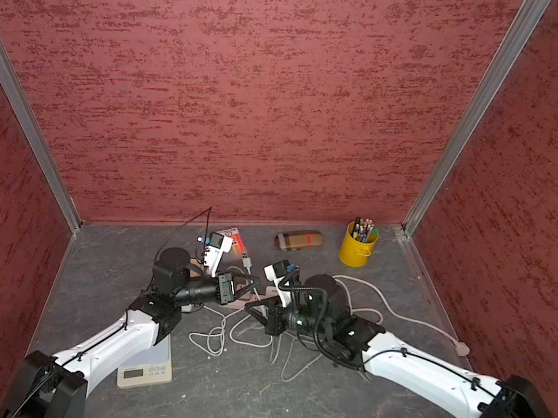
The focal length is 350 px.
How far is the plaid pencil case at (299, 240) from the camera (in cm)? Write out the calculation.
Endpoints: (274, 240), (324, 240)
Physical size ~ 16.7 cm
Size in pixels = 324 - 274 = 50 px
Distance = focal length * physical size / size in pixels = 350 * 16.7 / 50 = 116.9 cm
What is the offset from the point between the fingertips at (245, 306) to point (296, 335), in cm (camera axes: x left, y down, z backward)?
-10.1, 5.1, 6.1
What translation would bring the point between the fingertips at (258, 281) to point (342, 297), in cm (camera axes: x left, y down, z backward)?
-13.8, 1.8, 13.9
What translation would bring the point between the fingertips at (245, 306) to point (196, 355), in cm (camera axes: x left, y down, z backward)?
12.4, 15.1, -14.5
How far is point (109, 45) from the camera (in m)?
0.815
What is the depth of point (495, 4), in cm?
76.0
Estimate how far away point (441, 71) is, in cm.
86.6
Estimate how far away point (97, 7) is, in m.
0.760
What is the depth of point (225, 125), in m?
0.973
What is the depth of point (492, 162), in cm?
88.9
